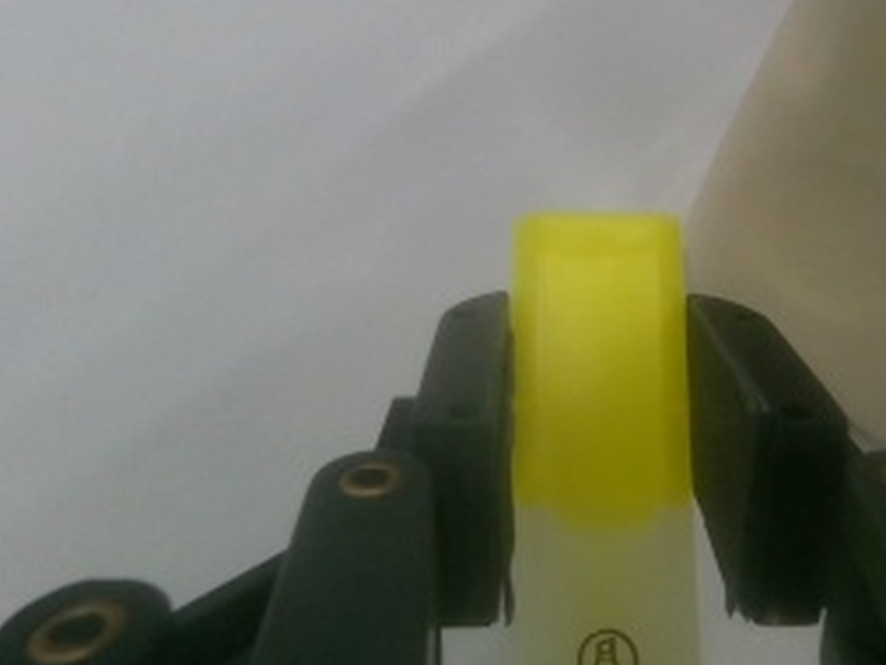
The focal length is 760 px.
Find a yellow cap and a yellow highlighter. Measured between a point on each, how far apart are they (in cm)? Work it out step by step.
Yellow cap: pixel (600, 271), depth ≈ 9.0 cm
Yellow highlighter: pixel (604, 649), depth ≈ 7.9 cm
Gap in the image plane ≈ 4.0 cm
Depth gap = 9.0 − 7.9 = 1.1 cm
Straight-line distance = √(gap in the image plane² + depth gap²) = √(4.0² + 1.1²) = 4.1 cm
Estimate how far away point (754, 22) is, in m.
0.232
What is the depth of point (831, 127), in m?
0.116
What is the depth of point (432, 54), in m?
0.210
